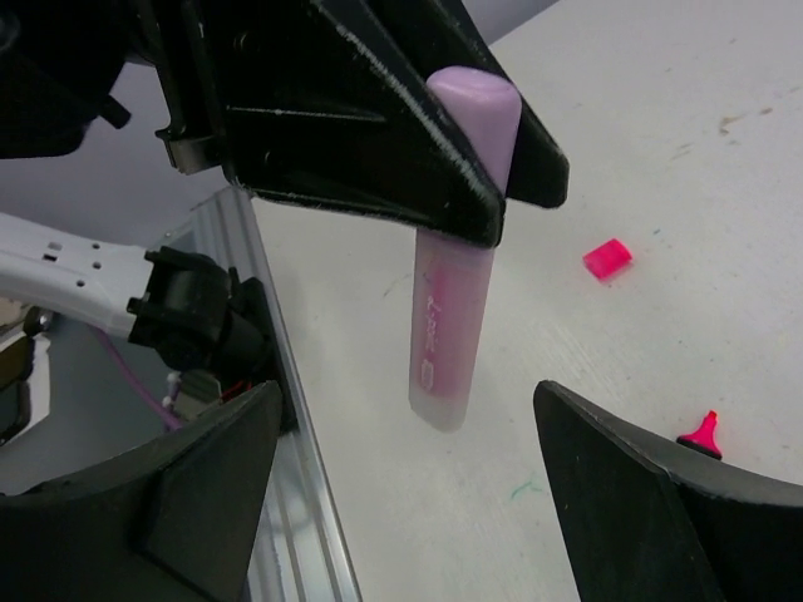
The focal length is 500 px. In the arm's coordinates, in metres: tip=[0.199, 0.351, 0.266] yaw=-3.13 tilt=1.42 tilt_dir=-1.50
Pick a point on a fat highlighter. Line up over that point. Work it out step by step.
Fat highlighter: pixel (454, 302)
Where the gripper would land: (417, 378)
Error right in the image ≈ 0.020 m
Error up in the image ≈ 0.010 m
Image right, in the arm's axes = (cos(yaw), sin(yaw)) = (cos(-3.13), sin(-3.13)) = (-1.000, -0.012)
Image up, in the arm's axes = (-sin(yaw), cos(yaw)) = (0.012, -1.000)
Move = error right × image right + error up × image up = 0.020 × (-1.000, -0.012) + 0.010 × (0.012, -1.000) = (-0.020, -0.010) m
New position = tip + move = (0.199, 0.351) + (-0.020, -0.010) = (0.179, 0.341) m
Length of the move = √((-0.020)² + (-0.010)²) = 0.022 m
Lined up before moving (within 0.02 m)? 0.022 ≥ 0.02, so no
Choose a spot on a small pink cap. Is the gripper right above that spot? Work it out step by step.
Small pink cap: pixel (609, 260)
Where the gripper would land: (417, 378)
Error right in the image ≈ 0.079 m
Error up in the image ≈ 0.182 m
Image right, in the arm's axes = (cos(yaw), sin(yaw)) = (cos(-3.13), sin(-3.13)) = (-1.000, -0.012)
Image up, in the arm's axes = (-sin(yaw), cos(yaw)) = (0.012, -1.000)
Move = error right × image right + error up × image up = 0.079 × (-1.000, -0.012) + 0.182 × (0.012, -1.000) = (-0.077, -0.183) m
New position = tip + move = (0.199, 0.351) + (-0.077, -0.183) = (0.122, 0.168) m
Length of the move = √((-0.077)² + (-0.183)²) = 0.199 m
Lined up (within 0.02 m)? 0.199 ≥ 0.02, so no
